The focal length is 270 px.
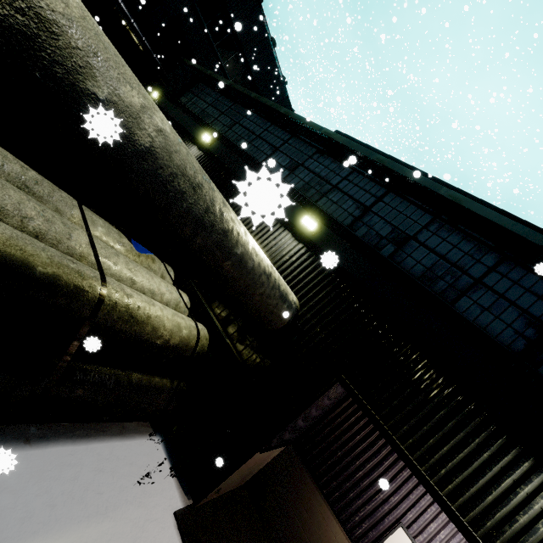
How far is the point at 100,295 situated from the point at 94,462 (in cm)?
248

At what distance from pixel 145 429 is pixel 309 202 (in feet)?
20.3

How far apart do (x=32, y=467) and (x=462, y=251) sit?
7.48m

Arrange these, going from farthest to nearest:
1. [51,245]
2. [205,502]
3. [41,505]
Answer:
[205,502] → [51,245] → [41,505]

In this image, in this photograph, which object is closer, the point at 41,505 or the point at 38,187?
the point at 41,505

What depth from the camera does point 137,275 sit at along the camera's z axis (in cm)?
522

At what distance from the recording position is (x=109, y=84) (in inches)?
70.2

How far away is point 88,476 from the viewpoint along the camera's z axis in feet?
12.3

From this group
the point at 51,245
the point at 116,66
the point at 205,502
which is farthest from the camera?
the point at 205,502

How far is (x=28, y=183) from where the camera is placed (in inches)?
167

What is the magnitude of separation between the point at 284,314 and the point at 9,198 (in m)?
4.03

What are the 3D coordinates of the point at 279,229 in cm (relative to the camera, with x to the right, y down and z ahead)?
(21, -108, 698)

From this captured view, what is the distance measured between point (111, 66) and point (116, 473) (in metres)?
5.15

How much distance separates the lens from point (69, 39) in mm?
1553

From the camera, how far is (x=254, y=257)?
3.80m

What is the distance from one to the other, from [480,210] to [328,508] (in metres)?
6.82

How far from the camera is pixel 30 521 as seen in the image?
115 inches

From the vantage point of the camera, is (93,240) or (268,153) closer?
(93,240)

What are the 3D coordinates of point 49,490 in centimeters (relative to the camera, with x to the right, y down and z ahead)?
(-266, 263, 326)

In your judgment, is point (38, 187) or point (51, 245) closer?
point (51, 245)

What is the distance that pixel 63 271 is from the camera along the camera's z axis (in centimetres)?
329

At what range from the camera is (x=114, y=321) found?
3.90 m

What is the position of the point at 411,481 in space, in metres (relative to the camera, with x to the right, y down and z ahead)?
(2.82, 4.24, 5.48)
